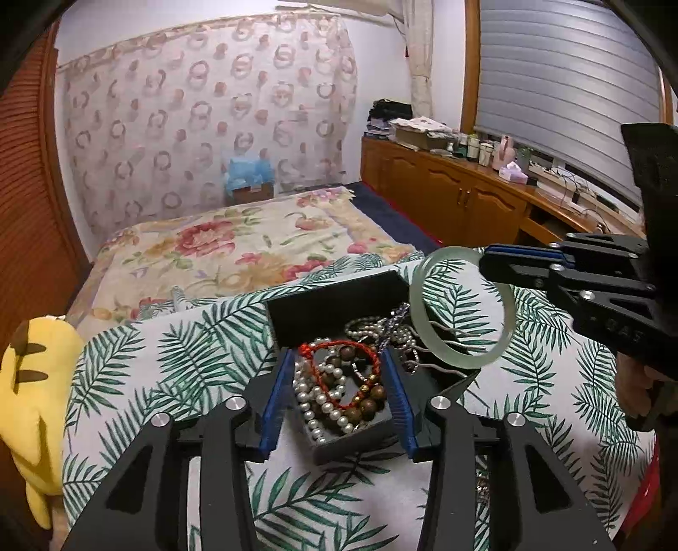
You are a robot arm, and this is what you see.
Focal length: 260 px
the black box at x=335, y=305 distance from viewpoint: 23.7 cm
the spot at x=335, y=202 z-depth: 127.1 cm
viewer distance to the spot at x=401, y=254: 89.7 cm
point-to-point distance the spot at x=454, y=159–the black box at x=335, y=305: 160.3 cm
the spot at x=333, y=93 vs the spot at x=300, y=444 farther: The spot at x=333, y=93
